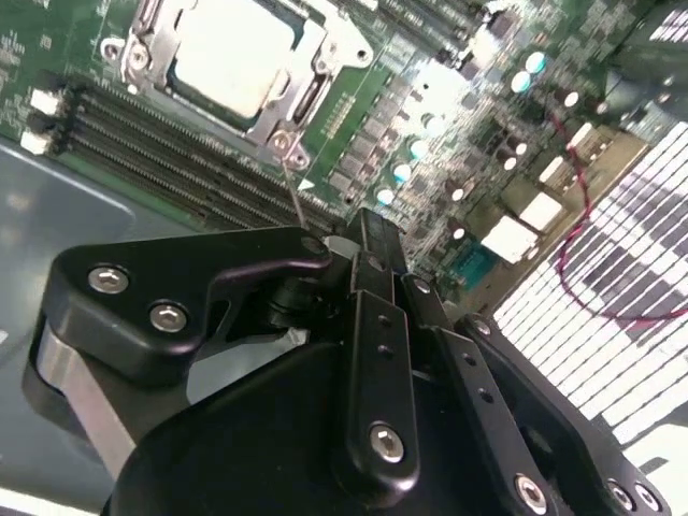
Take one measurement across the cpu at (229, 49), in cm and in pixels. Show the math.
True size ≈ 4.2 cm
Edges: (184, 21), (274, 77)
Size in the image = √((274 - 184)² + (77 - 21)²) = 106 px
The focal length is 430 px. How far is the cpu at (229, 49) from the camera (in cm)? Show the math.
Depth = focal length × true size / size in the image = 430 × 4.2 / 106 = 17.0 cm
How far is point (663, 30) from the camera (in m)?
0.17
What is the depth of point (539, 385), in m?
0.10
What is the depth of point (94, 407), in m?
0.07
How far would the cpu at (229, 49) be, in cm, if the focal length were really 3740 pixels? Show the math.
Depth = focal length × true size / size in the image = 3740 × 4.2 / 106 = 148.2 cm
